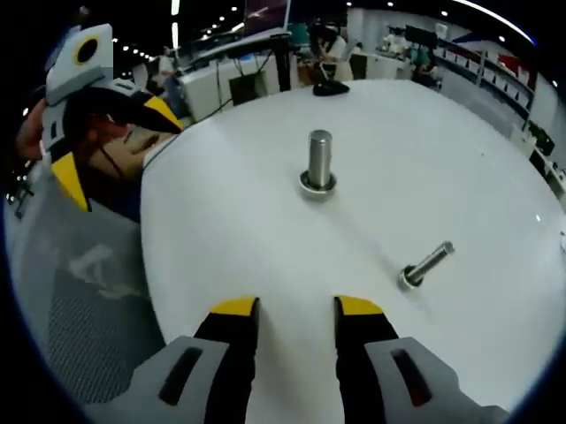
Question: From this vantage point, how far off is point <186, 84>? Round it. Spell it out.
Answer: one hundred forty-two centimetres

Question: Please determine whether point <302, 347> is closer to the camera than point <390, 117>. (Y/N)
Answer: Y

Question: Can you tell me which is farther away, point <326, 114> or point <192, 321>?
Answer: point <326, 114>

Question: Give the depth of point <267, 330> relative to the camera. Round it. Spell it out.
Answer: twelve centimetres

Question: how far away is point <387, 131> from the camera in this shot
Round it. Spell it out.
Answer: twenty-seven centimetres

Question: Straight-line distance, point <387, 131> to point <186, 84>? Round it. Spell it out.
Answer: two hundred fourteen centimetres

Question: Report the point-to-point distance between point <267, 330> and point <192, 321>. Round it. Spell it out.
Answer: six centimetres

